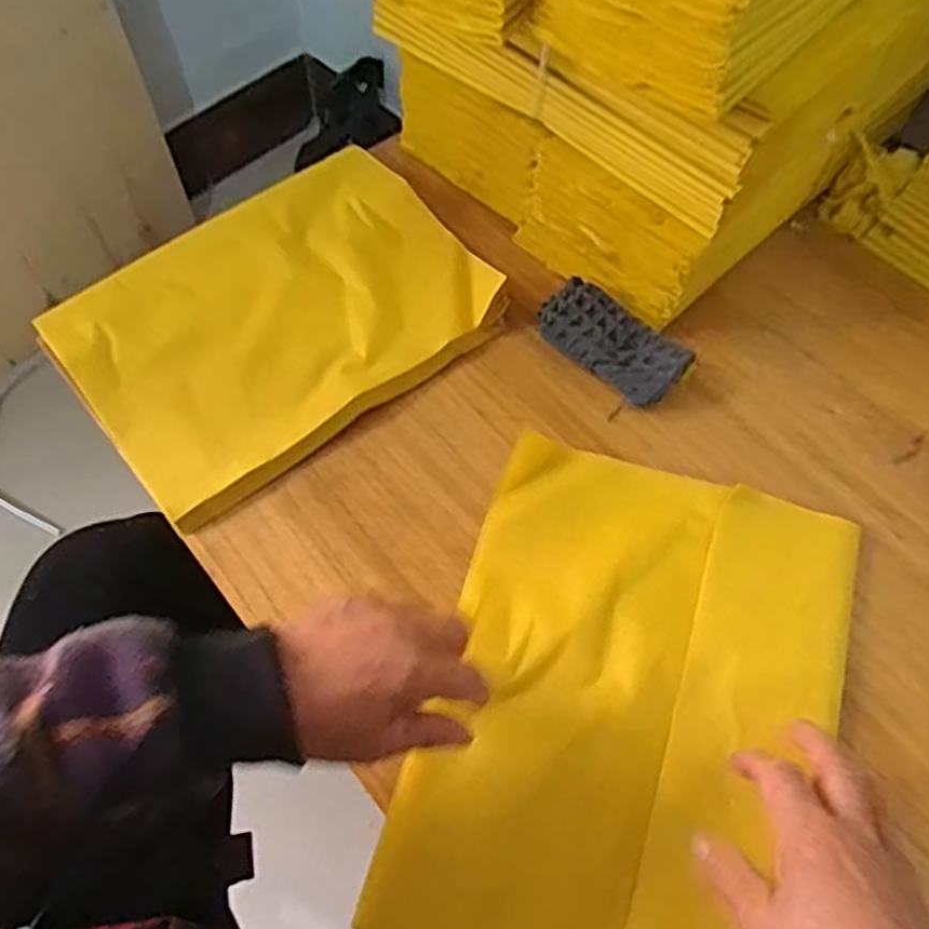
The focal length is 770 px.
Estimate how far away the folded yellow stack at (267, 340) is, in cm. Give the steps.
Edges: (98, 427), (432, 211)
True span ≈ 29.4 cm
Span in the image = √((432 − 98)² + (427 − 211)²) = 398 px
Distance = focal length × true span / span in the image = 770 × 29.4 / 398 = 56.9 cm
